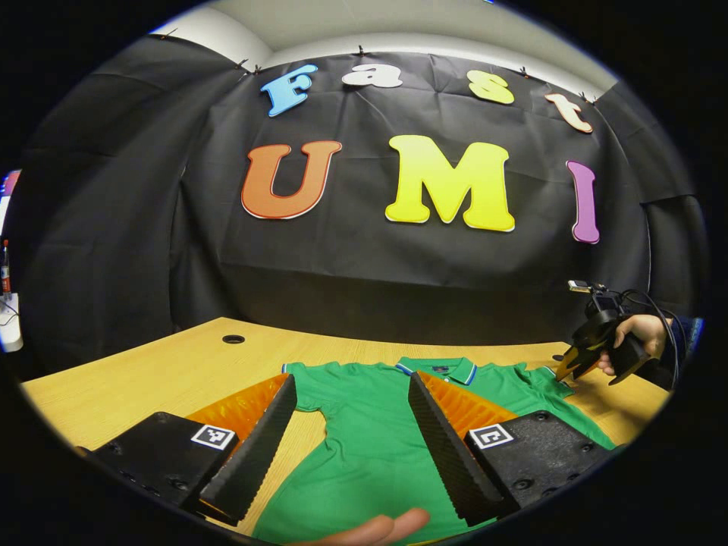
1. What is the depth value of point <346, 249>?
0.590 metres
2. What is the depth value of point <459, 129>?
0.567 metres
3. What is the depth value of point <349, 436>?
0.214 metres
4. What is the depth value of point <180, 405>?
0.197 metres
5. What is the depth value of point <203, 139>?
0.583 metres
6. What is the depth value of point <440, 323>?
0.578 metres
